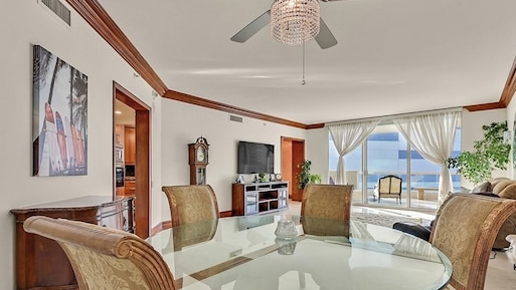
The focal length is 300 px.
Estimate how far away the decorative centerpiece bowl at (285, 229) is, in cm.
209.6
